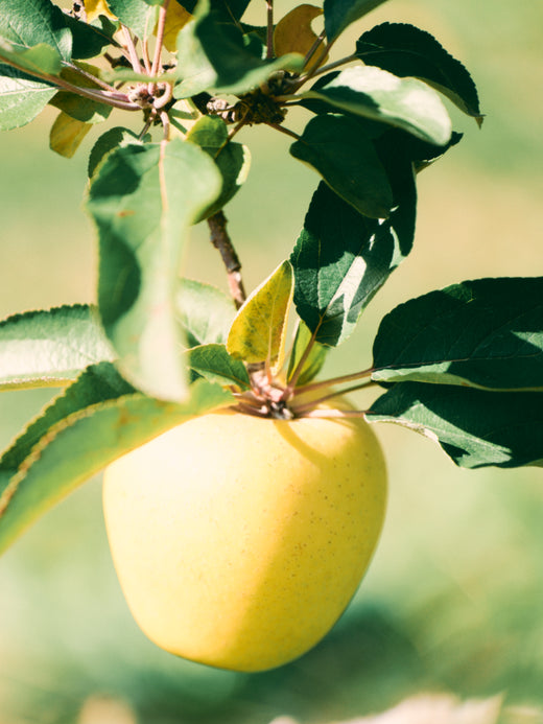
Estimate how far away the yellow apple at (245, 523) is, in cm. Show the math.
Edges: (103, 512), (386, 512)
Real size ~ 6.7 cm
Apparent size = 386 - 103 = 283 px
Focal length ~ 2770 px
Distance from the camera = focal length * real size / apparent size = 2770 * 6.7 / 283 = 65.6 cm
